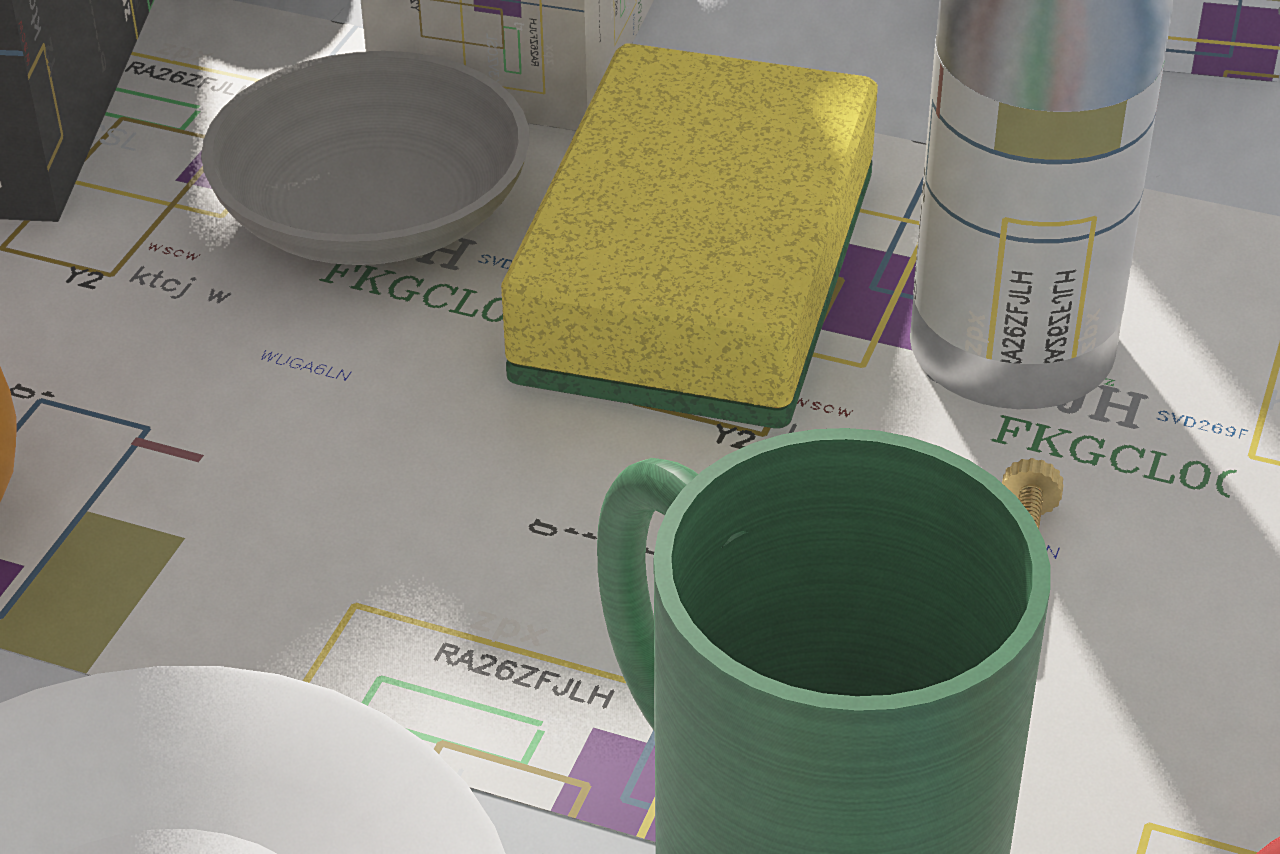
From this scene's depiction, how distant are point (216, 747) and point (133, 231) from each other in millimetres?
201

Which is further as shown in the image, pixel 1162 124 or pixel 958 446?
pixel 1162 124

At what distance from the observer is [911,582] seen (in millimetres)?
452

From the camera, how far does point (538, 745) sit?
1.720 feet

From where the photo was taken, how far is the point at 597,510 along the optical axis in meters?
0.579

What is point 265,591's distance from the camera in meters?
0.559

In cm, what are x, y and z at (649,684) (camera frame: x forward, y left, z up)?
(49.1, -0.2, -5.2)

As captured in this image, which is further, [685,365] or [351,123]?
[351,123]

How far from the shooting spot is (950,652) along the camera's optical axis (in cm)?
45.6

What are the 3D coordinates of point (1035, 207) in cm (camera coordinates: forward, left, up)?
(56.2, -9.2, 5.1)

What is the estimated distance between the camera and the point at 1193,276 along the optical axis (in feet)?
2.111

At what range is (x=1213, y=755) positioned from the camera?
20.50 inches

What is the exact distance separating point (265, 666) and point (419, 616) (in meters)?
0.037

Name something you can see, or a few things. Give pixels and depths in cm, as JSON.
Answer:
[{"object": "mug", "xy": [828, 613], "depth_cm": 46.3}, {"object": "bowl", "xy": [366, 155], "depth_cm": 68.0}]

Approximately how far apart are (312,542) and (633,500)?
13.9 centimetres

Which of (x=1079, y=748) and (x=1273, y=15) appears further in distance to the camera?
(x=1273, y=15)

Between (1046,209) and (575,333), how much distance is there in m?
0.119

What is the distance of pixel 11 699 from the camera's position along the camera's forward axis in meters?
0.511
